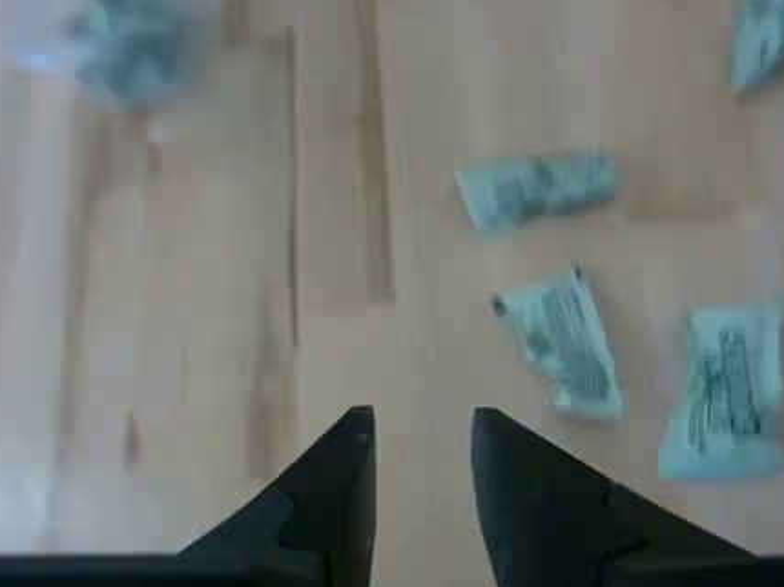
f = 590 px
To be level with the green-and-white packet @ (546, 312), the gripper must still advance 98 mm.
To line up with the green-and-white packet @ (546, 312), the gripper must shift right.
